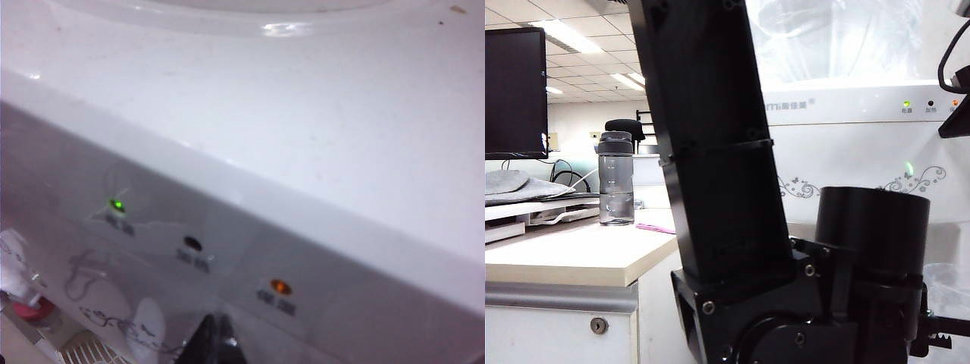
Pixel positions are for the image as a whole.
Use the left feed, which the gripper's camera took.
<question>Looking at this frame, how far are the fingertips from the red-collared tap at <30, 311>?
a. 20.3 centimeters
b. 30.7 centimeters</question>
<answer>a.</answer>
